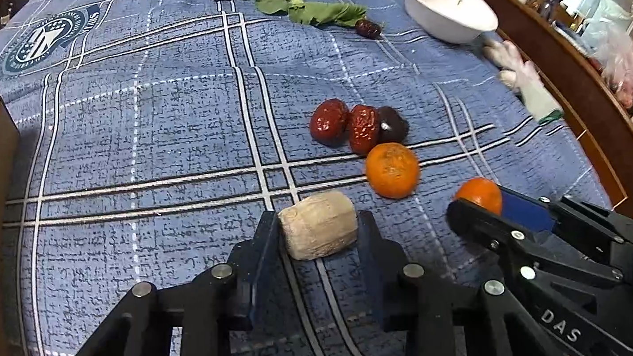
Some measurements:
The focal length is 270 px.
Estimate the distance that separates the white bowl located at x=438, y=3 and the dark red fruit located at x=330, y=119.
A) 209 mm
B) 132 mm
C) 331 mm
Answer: C
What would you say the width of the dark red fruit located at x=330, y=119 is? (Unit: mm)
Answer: 21 mm
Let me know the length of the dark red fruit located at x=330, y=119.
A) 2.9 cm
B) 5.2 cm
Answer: A
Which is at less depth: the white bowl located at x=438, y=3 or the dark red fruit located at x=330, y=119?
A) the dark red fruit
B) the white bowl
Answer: A
